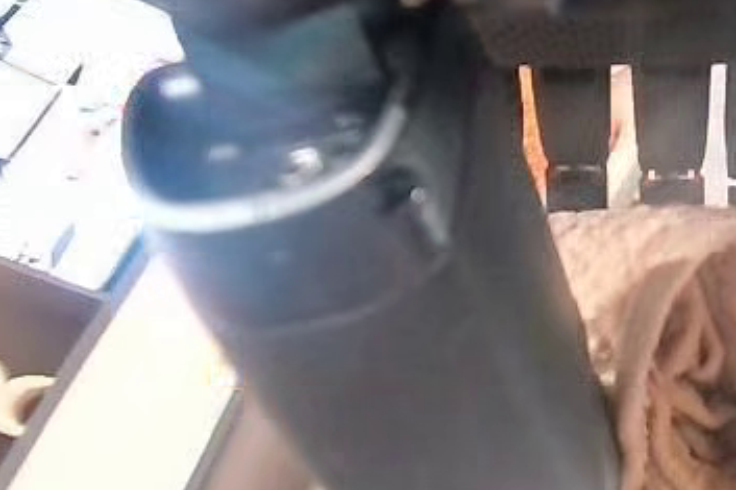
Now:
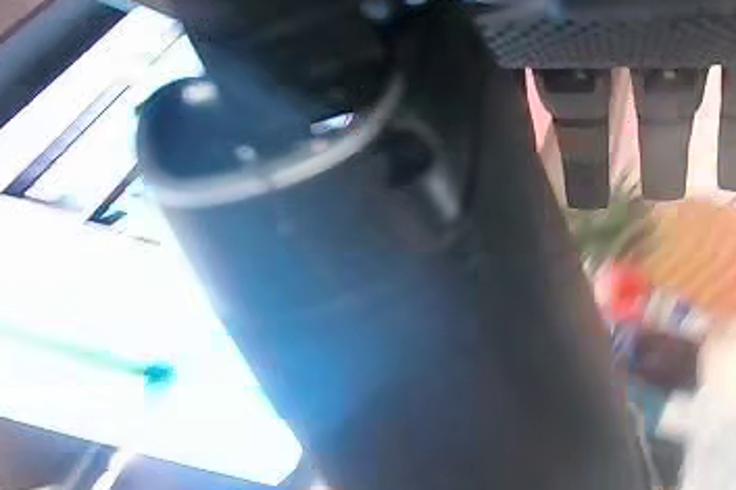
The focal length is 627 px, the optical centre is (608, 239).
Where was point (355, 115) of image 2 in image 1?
moved
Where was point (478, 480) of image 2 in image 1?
on the gripper
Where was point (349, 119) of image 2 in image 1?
moved
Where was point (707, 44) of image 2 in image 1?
on the gripper
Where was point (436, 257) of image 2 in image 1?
on the gripper
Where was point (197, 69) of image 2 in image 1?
on the gripper
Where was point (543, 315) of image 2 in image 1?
on the gripper
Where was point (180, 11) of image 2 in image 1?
on the gripper
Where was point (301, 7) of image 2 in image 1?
on the gripper
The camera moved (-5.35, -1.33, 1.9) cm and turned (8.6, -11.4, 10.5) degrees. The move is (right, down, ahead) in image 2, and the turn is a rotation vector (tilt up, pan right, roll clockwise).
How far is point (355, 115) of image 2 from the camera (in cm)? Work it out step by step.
In image 1: it moved, so can't triangulate
Depth by eye ≈ 4.9 cm
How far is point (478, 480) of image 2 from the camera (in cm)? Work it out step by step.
In image 1: it moves with the camera, so can't triangulate
Depth by eye ≈ 6.4 cm
